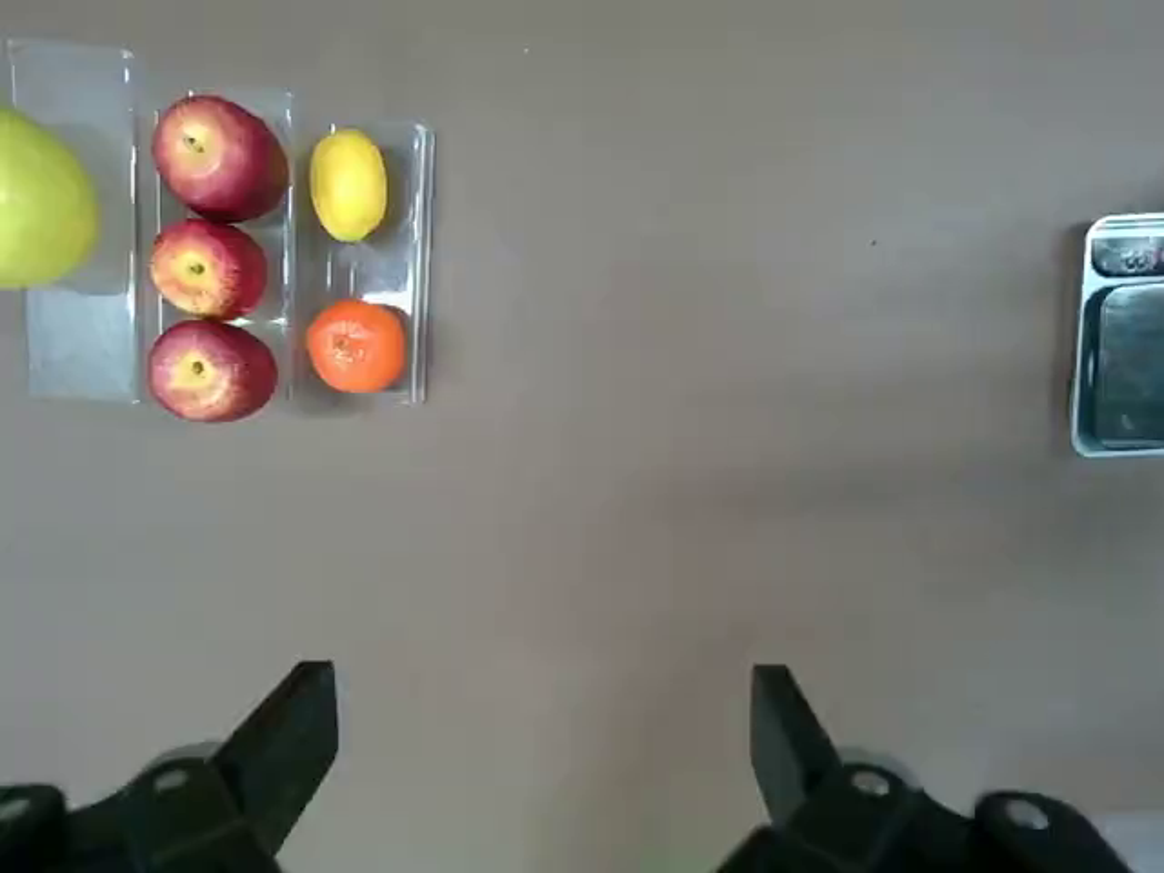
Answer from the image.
In reality, the lemon @ column 348, row 184 is 58 millimetres wide.
Between the lemon @ column 348, row 184 and the big yellow-green fruit @ column 46, row 202, the nearer to the camera turns out to be the big yellow-green fruit.
A string stretched from the lemon @ column 348, row 184 to the big yellow-green fruit @ column 46, row 202 would measure 191 millimetres.
Judging from the image, the lemon @ column 348, row 184 is about 83 millimetres long.
